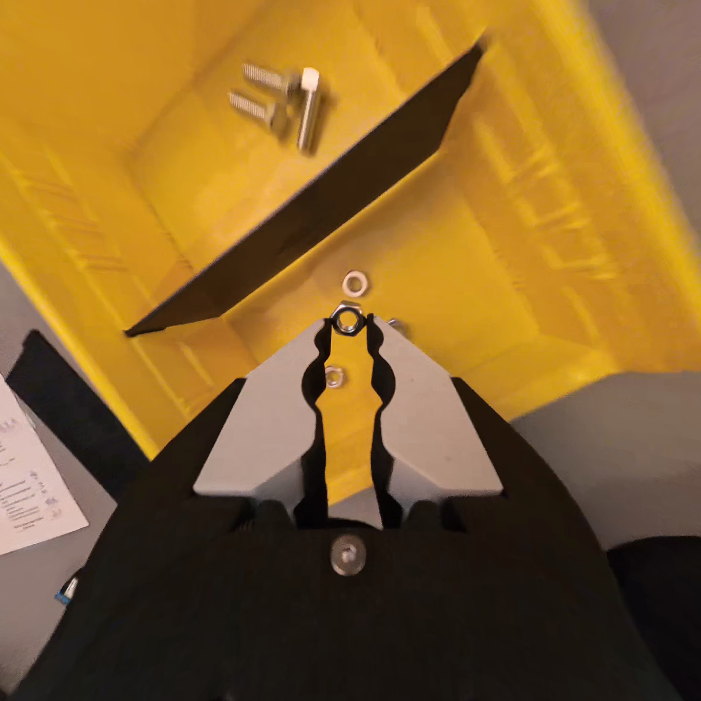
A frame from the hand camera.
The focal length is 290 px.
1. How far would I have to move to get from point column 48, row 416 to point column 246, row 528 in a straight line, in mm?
375
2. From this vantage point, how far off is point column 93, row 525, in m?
0.321
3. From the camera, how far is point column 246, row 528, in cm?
6.2
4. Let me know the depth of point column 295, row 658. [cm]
3.9
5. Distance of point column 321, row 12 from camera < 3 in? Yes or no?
no
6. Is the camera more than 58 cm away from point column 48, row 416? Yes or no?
no
